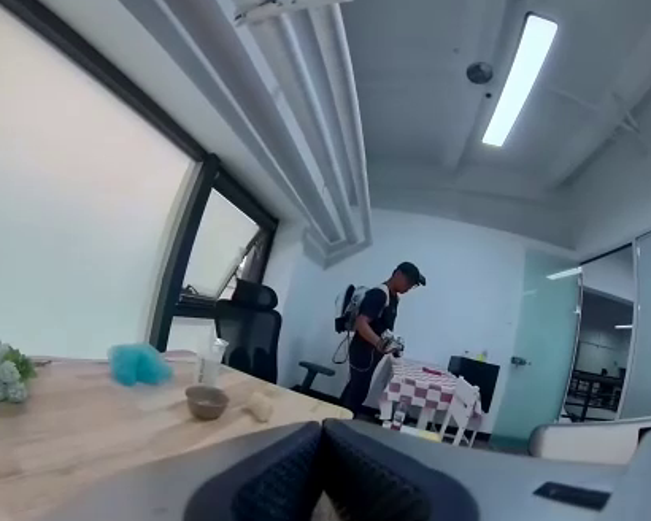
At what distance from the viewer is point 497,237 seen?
8.197 feet

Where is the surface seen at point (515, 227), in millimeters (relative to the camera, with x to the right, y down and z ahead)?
(2273, -455, 2480)

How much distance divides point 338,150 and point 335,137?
0.120 m

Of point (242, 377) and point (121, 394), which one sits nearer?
point (121, 394)

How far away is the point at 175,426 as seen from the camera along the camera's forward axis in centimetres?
36.3

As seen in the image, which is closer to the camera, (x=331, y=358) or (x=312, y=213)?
(x=312, y=213)

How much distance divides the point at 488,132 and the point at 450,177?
117.7 centimetres

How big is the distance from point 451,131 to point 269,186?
2.069 m

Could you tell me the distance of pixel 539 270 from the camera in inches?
89.07

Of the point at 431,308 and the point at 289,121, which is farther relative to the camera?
the point at 431,308

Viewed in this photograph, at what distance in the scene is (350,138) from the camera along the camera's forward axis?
4.092ft

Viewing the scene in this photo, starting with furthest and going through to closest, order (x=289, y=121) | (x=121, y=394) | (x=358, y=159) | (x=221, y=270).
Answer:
(x=221, y=270), (x=358, y=159), (x=289, y=121), (x=121, y=394)

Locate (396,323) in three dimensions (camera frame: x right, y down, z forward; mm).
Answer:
(772, 668, 2467)

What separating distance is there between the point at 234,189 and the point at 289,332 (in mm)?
1302

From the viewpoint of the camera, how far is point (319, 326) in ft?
8.664

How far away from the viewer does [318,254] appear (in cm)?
260.9

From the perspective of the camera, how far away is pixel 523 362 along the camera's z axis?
1996mm

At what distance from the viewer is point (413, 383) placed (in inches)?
52.43

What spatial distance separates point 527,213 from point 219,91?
10.981 feet

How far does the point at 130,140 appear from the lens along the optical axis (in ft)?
2.752

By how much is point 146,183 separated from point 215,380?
0.968 metres

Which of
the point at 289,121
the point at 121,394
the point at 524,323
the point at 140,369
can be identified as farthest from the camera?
the point at 524,323

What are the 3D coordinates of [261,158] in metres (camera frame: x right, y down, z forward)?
(-0.352, -0.579, 1.282)
